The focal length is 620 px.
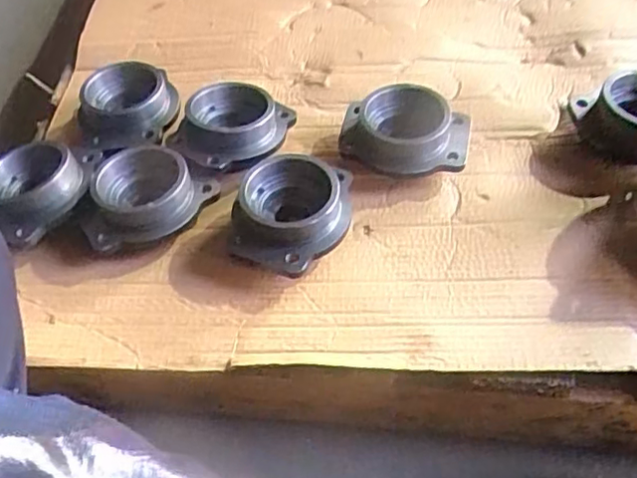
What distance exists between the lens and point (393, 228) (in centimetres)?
57.0

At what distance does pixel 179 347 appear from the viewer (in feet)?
1.640

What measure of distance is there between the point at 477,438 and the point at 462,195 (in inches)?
8.69

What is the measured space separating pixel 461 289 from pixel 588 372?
0.115m

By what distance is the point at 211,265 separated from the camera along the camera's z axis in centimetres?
55.6

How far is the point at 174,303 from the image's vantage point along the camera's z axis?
530 mm

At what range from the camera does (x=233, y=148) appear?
581 millimetres

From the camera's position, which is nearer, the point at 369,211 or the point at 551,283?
the point at 551,283

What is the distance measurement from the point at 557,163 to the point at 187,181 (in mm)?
353

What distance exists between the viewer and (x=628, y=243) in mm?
539

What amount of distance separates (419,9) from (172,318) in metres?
0.492

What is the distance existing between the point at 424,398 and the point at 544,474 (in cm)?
13.9

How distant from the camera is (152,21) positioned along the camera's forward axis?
786 millimetres

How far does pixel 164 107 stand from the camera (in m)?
0.650

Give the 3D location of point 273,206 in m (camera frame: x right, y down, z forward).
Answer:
(-0.040, -0.029, 0.558)

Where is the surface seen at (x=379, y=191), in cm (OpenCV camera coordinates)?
(5.8, -4.5, 58.9)

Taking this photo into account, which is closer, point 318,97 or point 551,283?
point 551,283

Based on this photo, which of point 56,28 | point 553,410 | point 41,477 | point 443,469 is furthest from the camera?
point 56,28

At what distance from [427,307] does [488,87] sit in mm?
301

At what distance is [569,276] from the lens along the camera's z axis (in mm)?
517

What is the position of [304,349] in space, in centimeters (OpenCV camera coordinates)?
(-1.1, 8.7, 49.1)

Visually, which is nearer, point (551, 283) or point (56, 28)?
point (551, 283)

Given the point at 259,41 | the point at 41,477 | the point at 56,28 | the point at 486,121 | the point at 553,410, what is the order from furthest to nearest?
the point at 56,28 → the point at 259,41 → the point at 486,121 → the point at 553,410 → the point at 41,477
